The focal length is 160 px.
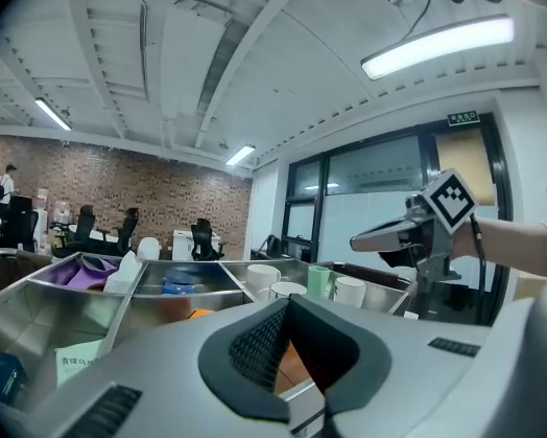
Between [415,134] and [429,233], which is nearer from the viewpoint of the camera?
[429,233]

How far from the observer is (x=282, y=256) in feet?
7.82

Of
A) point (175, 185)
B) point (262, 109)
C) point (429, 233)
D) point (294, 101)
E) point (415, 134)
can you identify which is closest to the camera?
point (429, 233)

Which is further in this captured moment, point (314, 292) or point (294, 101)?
point (294, 101)

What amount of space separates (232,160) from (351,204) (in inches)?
95.88

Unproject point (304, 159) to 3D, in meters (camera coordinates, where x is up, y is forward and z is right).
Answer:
(1.242, 3.111, 0.625)

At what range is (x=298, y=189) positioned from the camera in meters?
3.26

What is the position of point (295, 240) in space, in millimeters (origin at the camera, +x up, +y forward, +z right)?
(-433, 3053, 439)

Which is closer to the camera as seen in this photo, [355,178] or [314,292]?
[314,292]

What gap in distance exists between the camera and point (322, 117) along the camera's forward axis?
6.849ft

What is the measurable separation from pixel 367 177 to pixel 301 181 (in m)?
1.46

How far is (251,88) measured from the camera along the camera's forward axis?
1.71m

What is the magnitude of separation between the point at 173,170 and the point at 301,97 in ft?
10.32

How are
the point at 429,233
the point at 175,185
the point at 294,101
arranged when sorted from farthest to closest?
the point at 175,185 > the point at 294,101 > the point at 429,233

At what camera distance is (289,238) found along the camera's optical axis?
3219 millimetres

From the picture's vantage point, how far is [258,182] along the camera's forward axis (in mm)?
4071

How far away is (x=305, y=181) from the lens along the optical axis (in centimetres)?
309.5

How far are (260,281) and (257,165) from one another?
3964 mm

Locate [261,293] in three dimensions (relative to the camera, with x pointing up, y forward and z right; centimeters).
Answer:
(-18.9, 38.0, -3.3)

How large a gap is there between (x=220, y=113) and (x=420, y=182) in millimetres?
2993

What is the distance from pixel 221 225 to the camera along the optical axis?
4042mm

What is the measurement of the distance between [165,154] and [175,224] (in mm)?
1635

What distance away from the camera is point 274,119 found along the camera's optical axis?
233.3 cm
